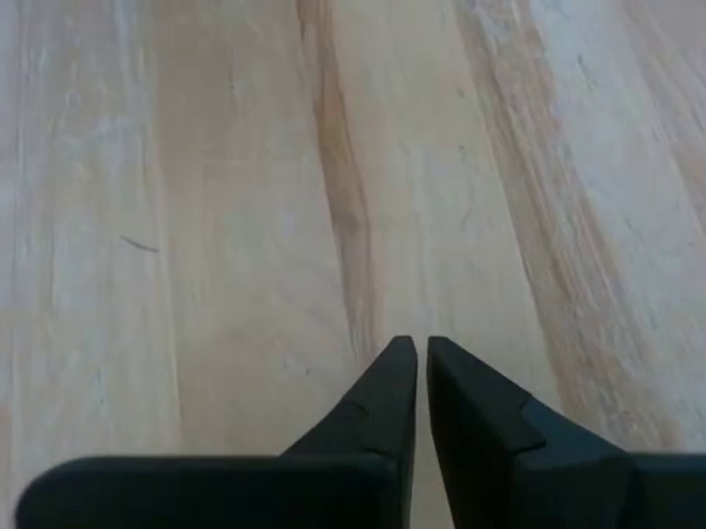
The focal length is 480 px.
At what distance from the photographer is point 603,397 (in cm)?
12.5

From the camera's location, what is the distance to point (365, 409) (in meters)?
0.07

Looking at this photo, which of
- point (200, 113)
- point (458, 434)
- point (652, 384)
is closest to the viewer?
point (458, 434)

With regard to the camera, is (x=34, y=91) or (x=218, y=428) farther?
(x=34, y=91)

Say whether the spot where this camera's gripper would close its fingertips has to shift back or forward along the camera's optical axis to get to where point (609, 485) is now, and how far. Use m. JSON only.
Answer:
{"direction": "back", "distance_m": 0.072}

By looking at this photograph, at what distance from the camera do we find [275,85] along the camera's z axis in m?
0.14

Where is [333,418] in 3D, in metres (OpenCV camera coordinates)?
(-0.003, 0.022, 0.067)

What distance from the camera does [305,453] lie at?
0.187 ft

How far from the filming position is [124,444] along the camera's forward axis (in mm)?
133

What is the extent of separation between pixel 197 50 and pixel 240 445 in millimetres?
120

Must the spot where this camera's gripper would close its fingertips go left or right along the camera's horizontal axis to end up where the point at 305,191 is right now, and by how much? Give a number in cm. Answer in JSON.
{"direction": "left", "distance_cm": 2.7}

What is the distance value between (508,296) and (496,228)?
0.02 metres

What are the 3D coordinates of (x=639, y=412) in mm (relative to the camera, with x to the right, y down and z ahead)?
(77, 40, 124)

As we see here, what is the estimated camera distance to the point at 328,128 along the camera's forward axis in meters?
0.14

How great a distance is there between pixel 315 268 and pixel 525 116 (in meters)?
0.07

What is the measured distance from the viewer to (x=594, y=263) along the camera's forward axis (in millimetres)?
133

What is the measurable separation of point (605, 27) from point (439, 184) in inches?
2.72

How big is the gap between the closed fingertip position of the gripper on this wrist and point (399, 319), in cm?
2.5

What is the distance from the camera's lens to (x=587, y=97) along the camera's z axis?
0.14 meters

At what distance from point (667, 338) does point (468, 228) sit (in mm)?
63

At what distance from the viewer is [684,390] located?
12.4 centimetres

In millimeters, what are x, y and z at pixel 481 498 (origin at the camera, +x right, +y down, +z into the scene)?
(19, 34, 67)

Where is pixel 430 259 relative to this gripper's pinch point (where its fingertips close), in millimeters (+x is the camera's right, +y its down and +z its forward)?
(8, -22, 27)

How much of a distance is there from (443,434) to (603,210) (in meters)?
0.09

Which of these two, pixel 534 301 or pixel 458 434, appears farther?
pixel 534 301

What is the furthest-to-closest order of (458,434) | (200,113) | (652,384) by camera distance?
(200,113)
(652,384)
(458,434)

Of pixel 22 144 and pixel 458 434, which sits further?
pixel 22 144
